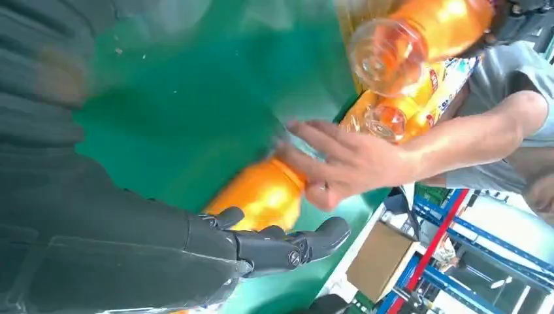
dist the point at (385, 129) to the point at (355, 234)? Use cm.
43.5
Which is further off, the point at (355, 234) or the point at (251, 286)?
point at (355, 234)
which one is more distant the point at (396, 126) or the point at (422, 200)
point at (422, 200)
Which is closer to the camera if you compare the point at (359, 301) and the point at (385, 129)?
point at (385, 129)
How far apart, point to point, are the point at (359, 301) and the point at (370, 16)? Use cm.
284.6
